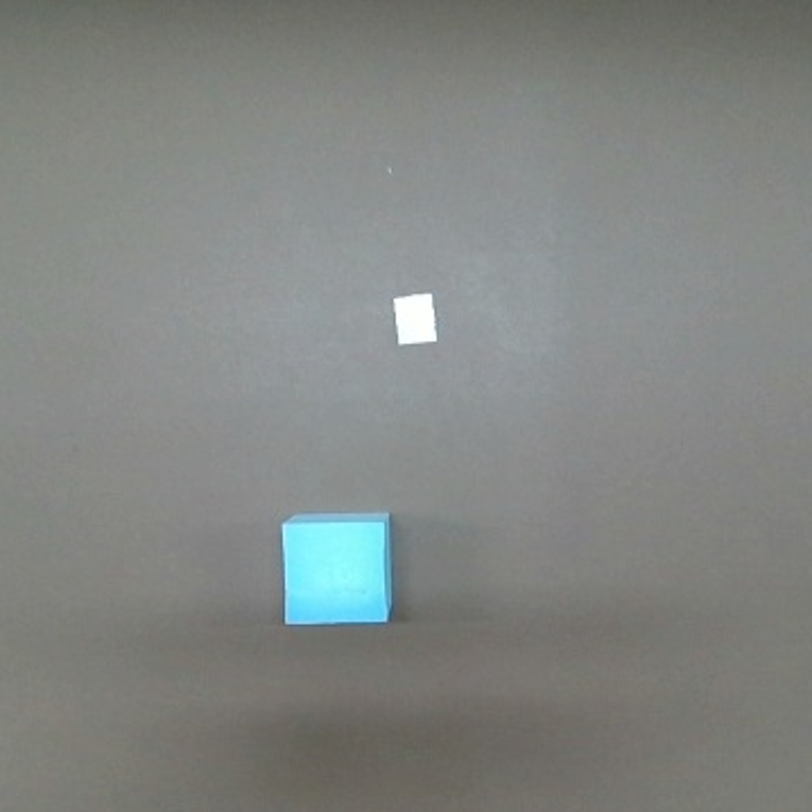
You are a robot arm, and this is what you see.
Input: Which direction in the image, down or up, should the small pale scrap at (x=417, y=317) be moved toward the blue block at (x=338, y=571)?
Output: down
Input: Robot gripper fingers open to 80 millimeters: is the blue block at (x=338, y=571) too wide to fit between them? (Y/N)
Output: N
